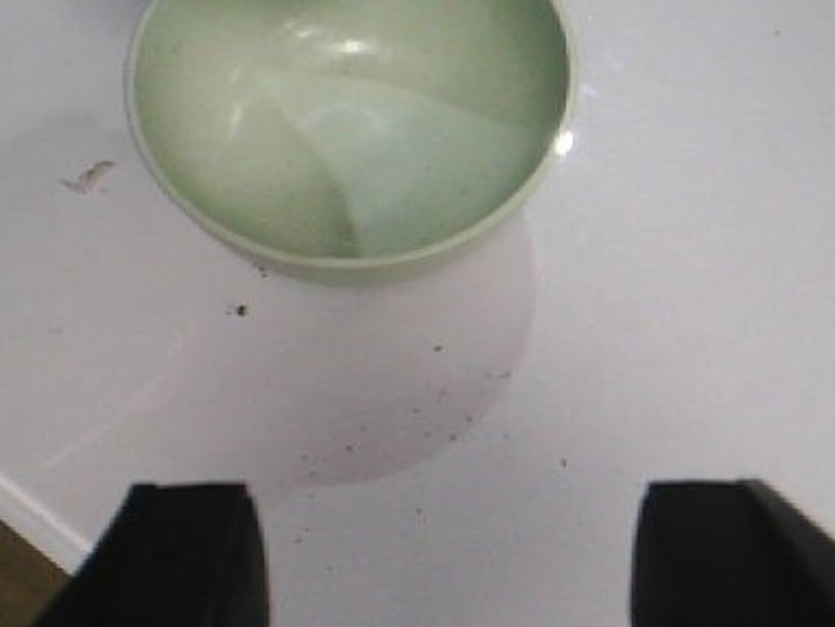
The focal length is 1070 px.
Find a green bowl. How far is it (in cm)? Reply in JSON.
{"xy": [350, 68], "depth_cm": 36.6}
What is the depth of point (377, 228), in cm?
35.5
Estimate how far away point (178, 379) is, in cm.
34.0
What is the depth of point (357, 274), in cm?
29.3
